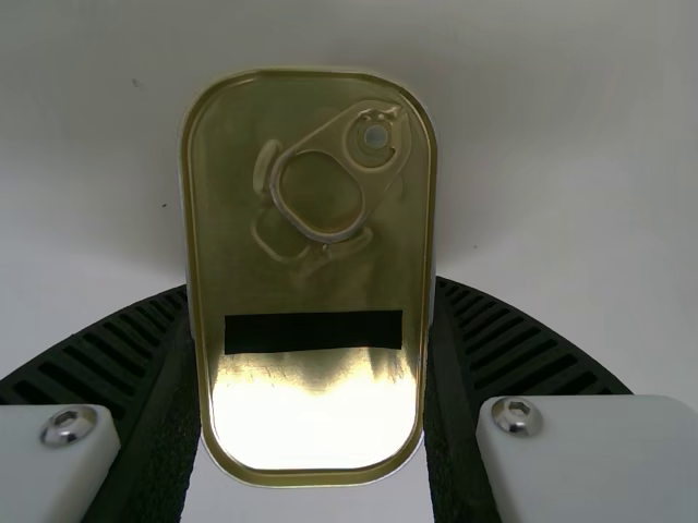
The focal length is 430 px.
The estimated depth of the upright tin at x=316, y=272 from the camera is 10 cm.
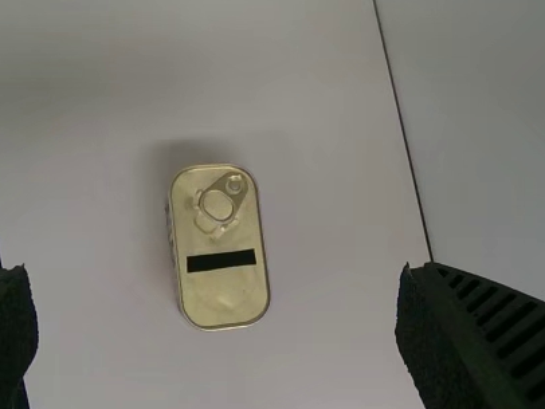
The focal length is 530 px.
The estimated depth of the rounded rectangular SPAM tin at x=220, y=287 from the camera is 32 cm.
